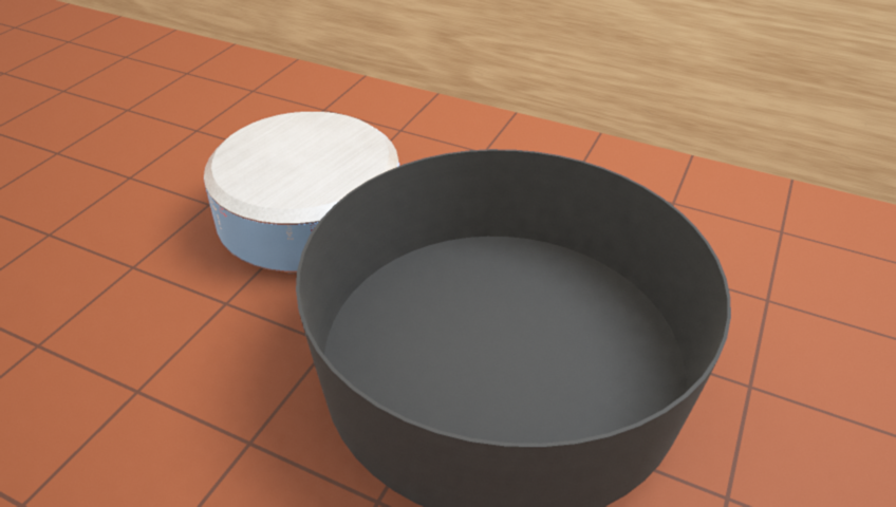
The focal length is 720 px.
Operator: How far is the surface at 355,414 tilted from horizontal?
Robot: 86°
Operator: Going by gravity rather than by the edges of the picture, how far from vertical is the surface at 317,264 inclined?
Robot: 4°
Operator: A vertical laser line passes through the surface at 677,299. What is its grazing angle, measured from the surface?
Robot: 5°
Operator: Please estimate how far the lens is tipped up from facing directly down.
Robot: 49°
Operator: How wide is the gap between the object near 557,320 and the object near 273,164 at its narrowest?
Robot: 0.3 inches
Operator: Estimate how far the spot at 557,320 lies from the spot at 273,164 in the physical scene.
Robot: 5.5 inches
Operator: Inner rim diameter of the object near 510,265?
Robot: 5.6 inches
